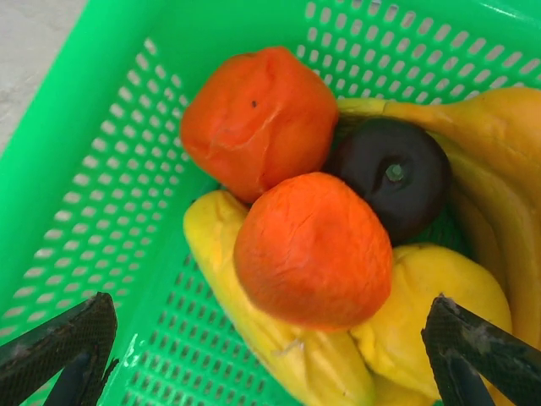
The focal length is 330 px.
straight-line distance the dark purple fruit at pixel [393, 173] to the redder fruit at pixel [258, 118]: 6.4 cm
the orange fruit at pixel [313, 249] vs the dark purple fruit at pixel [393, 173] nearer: the orange fruit
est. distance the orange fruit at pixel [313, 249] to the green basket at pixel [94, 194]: 8.7 cm
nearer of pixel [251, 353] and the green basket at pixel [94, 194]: the green basket at pixel [94, 194]
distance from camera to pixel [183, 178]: 18.3 cm
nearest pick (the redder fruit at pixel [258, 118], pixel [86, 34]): pixel [86, 34]
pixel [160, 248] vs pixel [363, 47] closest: pixel [363, 47]
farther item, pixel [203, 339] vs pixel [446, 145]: pixel [203, 339]
